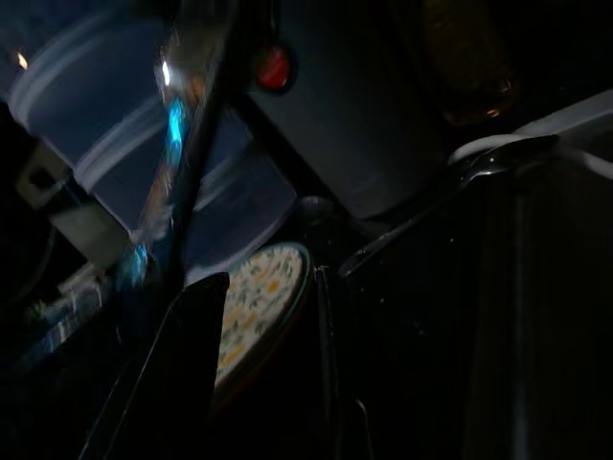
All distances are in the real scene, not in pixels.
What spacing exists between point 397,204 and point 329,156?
72mm

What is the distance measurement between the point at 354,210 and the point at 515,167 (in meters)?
0.138

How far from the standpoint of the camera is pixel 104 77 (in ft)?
1.346

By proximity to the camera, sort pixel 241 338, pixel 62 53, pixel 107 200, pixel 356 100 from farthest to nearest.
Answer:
pixel 107 200, pixel 62 53, pixel 356 100, pixel 241 338

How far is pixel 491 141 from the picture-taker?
0.324m

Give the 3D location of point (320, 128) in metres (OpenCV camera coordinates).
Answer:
(0.011, -0.076, 0.326)

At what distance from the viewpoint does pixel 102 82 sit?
0.413 metres

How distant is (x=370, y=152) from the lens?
0.327 metres

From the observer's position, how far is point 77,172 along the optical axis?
452 mm

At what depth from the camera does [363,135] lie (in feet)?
1.056

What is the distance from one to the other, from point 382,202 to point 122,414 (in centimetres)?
30.1

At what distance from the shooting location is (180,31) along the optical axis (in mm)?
138

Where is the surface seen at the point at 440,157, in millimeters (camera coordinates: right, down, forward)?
(115, -55, 340)

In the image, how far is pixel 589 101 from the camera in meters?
0.320

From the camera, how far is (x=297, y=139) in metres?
0.345

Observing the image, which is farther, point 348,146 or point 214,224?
point 214,224

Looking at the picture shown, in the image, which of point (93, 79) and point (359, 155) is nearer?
point (359, 155)

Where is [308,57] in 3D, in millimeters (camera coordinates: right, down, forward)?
(1, -124, 296)

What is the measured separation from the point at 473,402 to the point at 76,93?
451 mm

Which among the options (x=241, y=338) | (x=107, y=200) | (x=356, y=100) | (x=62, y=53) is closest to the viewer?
(x=241, y=338)

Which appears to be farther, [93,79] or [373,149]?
[93,79]

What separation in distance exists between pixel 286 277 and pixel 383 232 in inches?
3.59

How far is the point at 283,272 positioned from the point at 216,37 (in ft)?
0.637
